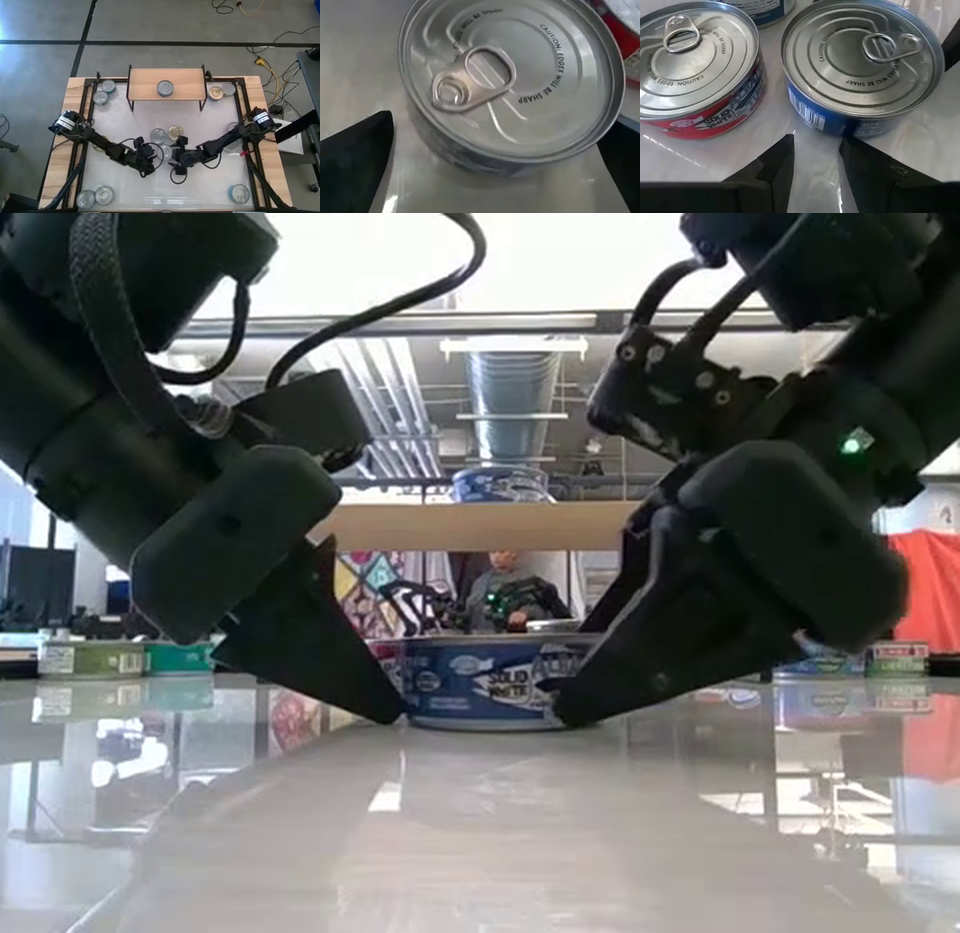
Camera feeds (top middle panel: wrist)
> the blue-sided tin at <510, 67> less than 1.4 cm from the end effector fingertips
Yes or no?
no
